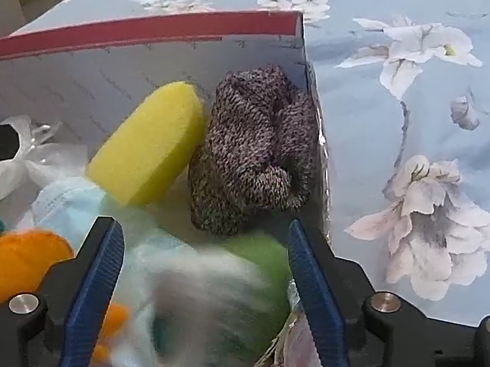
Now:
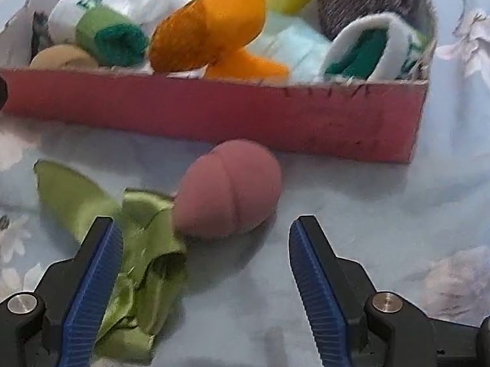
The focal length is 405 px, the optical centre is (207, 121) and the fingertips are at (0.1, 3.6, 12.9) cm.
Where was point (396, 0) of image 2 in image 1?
[279, 194]
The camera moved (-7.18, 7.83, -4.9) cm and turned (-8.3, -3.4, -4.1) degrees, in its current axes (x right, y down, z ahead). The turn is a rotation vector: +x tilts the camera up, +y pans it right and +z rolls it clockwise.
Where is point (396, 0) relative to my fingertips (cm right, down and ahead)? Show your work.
Match in image 1: (279, 194)
Lens distortion: too large to triangulate
Depth ≈ 20.7 cm
Right of the camera ≈ 10.9 cm
Down from the camera ≈ -7.0 cm
From the fingertips = (right, down, depth) - fingertips = (10.9, -7.0, 20.7) - (0.1, 3.6, 12.9) = (10.8, -10.6, 7.8) cm
Between the fingers? no
